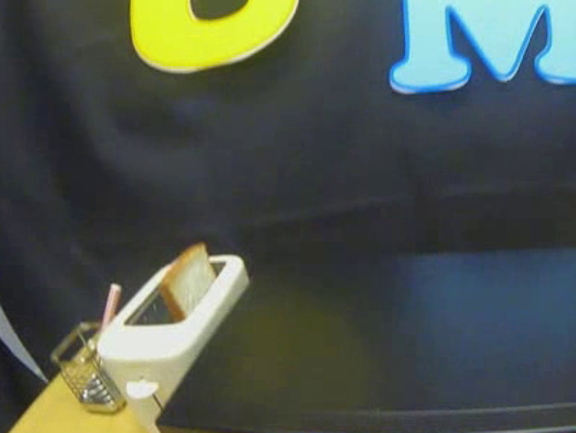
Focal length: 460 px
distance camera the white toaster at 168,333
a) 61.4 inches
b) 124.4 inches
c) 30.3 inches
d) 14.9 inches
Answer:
d
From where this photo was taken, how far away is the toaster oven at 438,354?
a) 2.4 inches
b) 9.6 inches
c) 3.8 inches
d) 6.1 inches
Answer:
b
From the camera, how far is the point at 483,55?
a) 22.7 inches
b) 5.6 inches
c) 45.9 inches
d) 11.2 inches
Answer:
a
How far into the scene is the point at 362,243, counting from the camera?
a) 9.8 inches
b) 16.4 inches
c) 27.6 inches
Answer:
c
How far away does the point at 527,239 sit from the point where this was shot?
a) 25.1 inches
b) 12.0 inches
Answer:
a
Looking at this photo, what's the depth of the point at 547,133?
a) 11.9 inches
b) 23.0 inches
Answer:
b
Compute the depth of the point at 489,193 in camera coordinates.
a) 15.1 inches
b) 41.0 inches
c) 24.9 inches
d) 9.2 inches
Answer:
c
